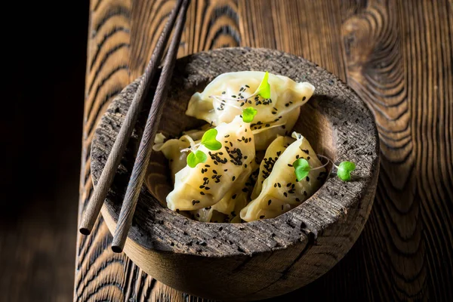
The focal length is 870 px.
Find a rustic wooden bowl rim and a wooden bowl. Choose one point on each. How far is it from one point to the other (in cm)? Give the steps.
Rustic wooden bowl rim: at (261, 229), depth ≈ 56.0 cm
Wooden bowl: at (261, 240), depth ≈ 55.1 cm
Difference in the image plane ≈ 0.6 cm
Depth difference = 56.0 - 55.1 = 0.9 cm
Straight-line distance = √(difference in the image plane² + depth difference²) = √(0.6² + 0.9²) = 1.1 cm
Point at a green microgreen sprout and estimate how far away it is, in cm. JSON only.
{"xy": [306, 168], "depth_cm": 59.6}
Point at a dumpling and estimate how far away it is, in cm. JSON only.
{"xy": [237, 100], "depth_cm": 63.3}
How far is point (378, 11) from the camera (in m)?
0.844
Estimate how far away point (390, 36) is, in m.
0.823
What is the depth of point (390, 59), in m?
0.805
